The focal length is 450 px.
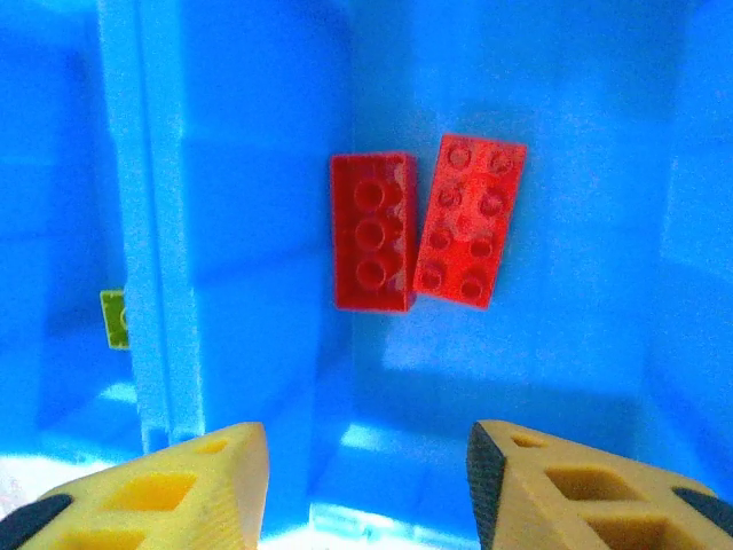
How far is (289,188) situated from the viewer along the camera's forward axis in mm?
154

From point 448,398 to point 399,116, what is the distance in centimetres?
12.9

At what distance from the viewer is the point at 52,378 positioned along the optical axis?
235mm

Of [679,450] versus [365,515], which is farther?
[365,515]

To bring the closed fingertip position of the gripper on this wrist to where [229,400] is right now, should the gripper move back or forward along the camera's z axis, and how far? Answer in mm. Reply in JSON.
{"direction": "forward", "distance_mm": 37}

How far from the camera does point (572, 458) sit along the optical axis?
7.2 cm

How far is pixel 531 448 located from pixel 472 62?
0.512ft

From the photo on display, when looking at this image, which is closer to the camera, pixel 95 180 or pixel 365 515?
pixel 365 515

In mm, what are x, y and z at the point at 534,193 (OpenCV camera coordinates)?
(70, -34, 182)

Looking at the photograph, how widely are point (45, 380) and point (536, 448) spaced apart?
0.250 m

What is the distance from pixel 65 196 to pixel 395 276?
18.4 centimetres

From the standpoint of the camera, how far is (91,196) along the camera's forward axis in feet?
0.820

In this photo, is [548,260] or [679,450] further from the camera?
[548,260]

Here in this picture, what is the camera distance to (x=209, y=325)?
120 mm

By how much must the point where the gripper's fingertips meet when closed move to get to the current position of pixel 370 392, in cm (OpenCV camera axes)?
(0.3, 2.2, 13.0)

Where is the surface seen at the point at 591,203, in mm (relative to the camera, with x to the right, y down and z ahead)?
(91, -29, 176)

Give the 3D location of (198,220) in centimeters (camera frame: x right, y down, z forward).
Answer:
(-4.1, -1.4, 11.5)

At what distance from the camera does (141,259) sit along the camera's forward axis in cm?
11.3

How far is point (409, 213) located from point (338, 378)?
3.26 inches

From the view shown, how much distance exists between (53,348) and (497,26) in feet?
0.860

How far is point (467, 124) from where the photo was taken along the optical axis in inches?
7.28

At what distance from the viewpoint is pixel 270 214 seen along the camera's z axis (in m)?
0.144

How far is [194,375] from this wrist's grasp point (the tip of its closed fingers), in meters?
0.053

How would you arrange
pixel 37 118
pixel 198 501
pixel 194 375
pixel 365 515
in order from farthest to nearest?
pixel 37 118, pixel 365 515, pixel 194 375, pixel 198 501

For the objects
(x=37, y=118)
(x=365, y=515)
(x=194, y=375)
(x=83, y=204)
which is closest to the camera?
(x=194, y=375)

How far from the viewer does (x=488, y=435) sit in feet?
0.265

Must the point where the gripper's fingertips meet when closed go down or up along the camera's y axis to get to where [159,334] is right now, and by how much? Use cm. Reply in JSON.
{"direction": "up", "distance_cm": 2.0}
